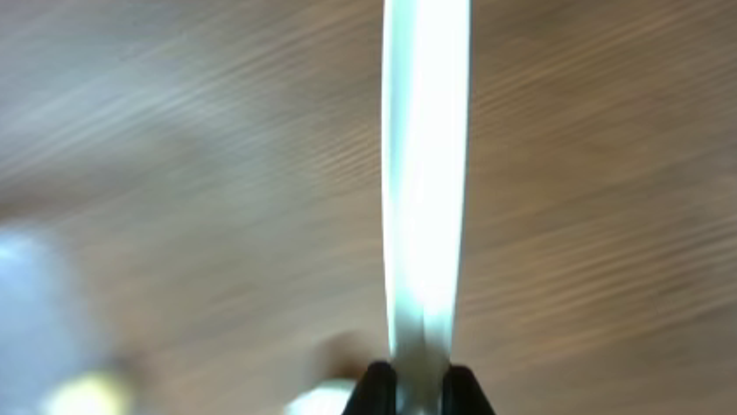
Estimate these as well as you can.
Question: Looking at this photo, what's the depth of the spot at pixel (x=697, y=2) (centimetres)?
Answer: About 14.1 cm

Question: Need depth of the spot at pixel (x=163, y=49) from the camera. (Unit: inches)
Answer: About 7.3 in

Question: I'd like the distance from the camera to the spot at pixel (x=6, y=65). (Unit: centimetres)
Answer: About 20.4 cm

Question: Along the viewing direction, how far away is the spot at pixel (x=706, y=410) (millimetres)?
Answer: About 186 mm

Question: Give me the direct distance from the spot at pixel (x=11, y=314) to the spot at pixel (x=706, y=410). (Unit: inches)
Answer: About 10.7 in

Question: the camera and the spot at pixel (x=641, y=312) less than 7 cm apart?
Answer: No

